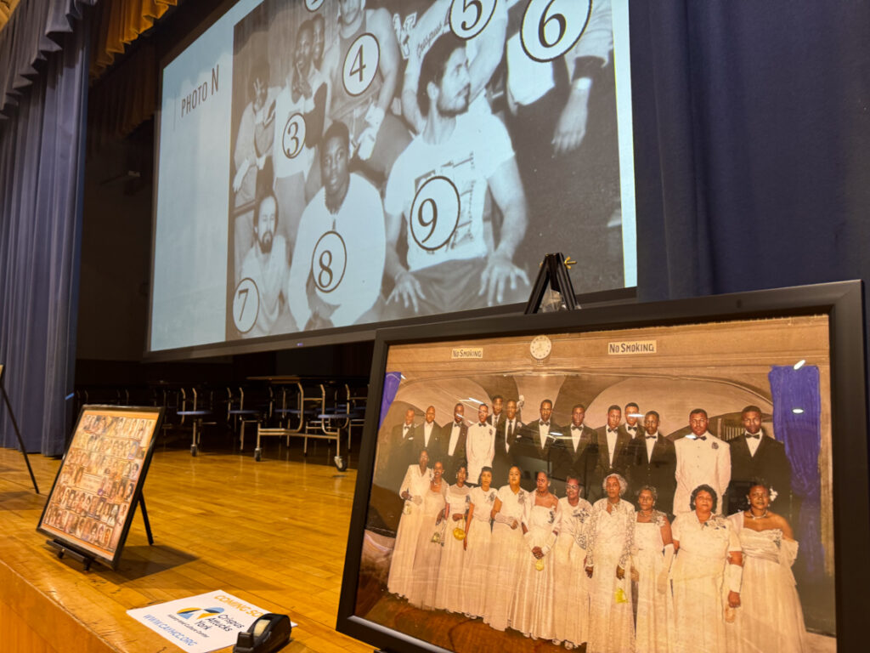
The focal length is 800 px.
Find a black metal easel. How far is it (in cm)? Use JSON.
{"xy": [87, 555], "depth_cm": 222.3}
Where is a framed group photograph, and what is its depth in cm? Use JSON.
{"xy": [101, 479], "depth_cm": 229.4}
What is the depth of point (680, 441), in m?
1.268
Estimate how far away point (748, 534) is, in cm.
120.3
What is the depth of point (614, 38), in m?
3.093
